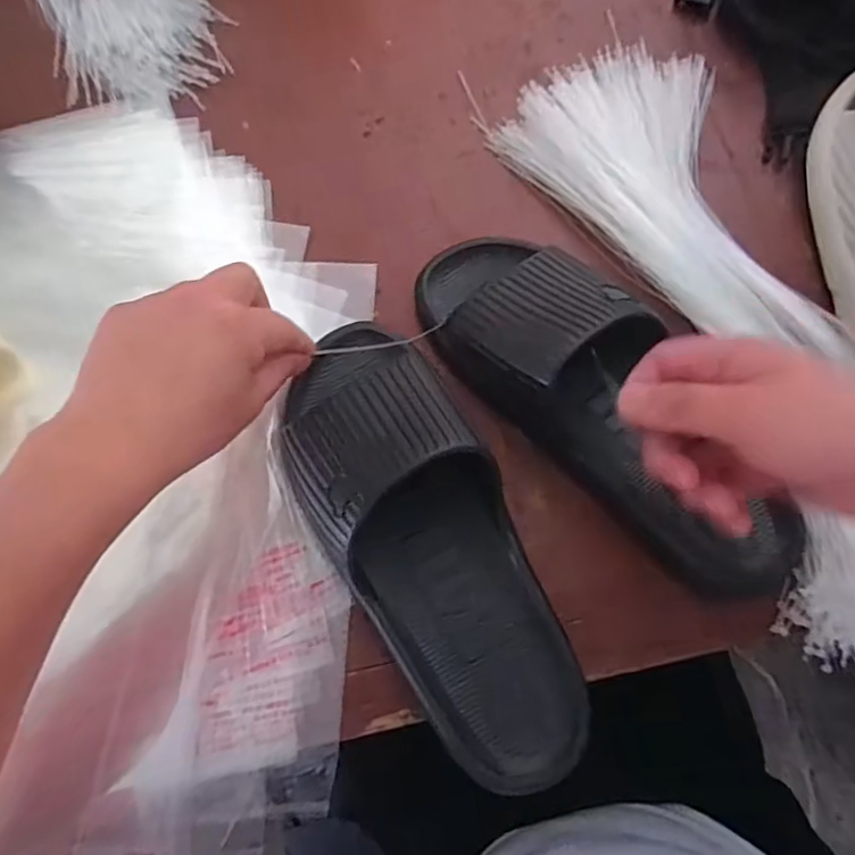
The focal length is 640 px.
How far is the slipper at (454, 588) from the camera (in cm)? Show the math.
Edge pixels: (317, 345), (575, 766)
Actual span across the line of sight ≈ 27.8 cm
Span in pixels = √((575 - 317)² + (766 - 345)²) = 494 px
Distance = focal length · actual span / span in pixels = 640 · 27.8 / 494 = 36.0 cm
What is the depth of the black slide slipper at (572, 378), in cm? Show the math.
Edge pixels: (449, 248), (795, 567)
Actual span across the line of sight ≈ 27.1 cm
Span in pixels = √((795 - 449)² + (567 - 248)²) = 471 px
Distance = focal length · actual span / span in pixels = 640 · 27.1 / 471 = 36.8 cm
